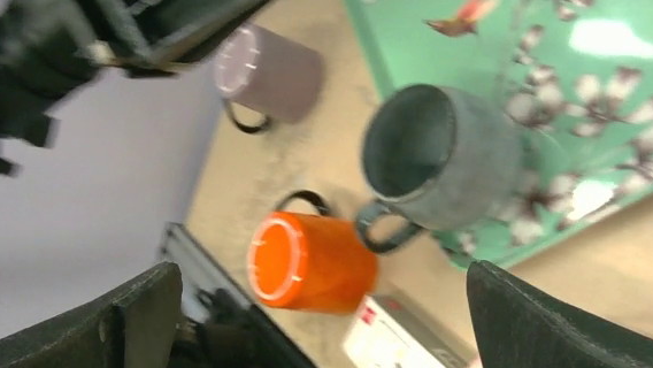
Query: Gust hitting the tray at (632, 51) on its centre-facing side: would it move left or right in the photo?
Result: right
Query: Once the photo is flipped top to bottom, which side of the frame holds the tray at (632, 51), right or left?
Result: right
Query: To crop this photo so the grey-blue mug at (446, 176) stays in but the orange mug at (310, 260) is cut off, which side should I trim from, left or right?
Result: left
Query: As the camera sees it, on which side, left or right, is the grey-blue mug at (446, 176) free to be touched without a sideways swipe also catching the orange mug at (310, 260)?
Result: right
